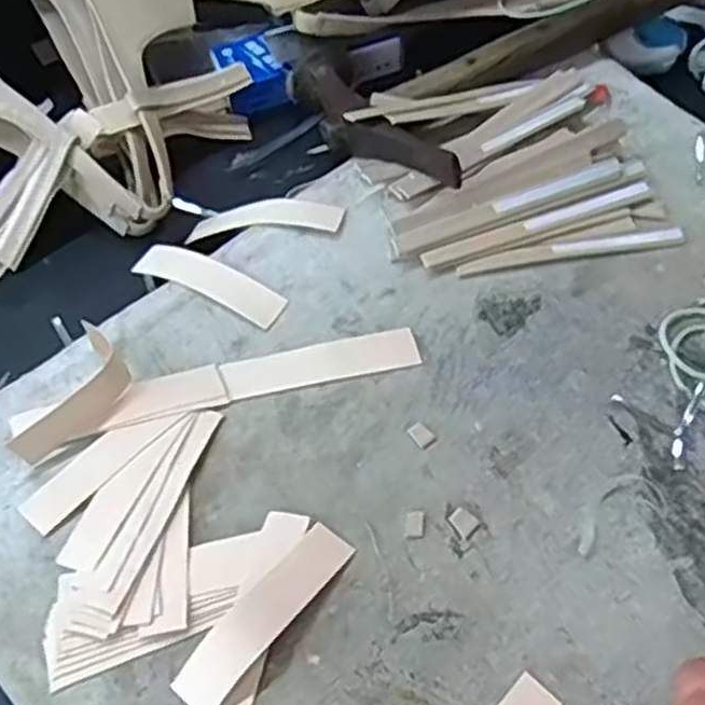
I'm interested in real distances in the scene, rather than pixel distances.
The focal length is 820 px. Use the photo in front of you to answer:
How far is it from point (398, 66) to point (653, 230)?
0.616ft

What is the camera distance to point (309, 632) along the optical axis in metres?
0.30

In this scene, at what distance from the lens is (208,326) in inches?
14.44

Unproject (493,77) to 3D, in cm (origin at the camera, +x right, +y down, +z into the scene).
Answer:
(7.3, -14.3, 43.0)

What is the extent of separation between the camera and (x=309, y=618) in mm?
299

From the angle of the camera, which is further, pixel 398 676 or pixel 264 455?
pixel 264 455

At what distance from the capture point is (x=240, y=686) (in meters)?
0.28

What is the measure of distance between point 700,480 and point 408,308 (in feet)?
0.45

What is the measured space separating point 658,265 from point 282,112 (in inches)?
8.79

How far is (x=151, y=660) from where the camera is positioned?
11.53 inches

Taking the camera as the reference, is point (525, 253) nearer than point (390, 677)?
No

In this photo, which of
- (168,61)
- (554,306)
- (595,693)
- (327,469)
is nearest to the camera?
(595,693)

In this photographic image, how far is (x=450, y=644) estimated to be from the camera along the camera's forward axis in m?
0.29

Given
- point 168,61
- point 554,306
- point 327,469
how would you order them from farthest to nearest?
point 168,61 > point 554,306 > point 327,469

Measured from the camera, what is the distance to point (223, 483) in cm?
32.7

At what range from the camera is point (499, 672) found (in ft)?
0.94

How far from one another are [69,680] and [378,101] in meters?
0.29

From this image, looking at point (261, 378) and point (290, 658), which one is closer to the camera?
point (290, 658)

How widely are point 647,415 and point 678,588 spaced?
2.75 inches

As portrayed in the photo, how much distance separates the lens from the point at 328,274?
379 millimetres

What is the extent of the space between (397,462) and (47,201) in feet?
0.76

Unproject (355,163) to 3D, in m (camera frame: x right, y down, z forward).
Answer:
(0.001, -0.094, 0.410)

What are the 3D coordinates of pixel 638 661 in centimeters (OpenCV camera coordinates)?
(10.0, 10.7, 28.7)
